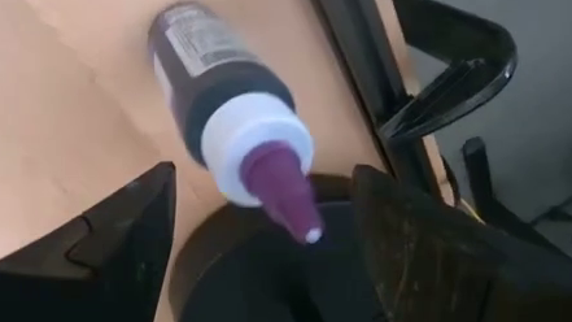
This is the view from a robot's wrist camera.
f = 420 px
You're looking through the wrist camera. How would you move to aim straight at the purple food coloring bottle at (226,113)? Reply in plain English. 0.011m left and 0.020m up in the end effector's frame.
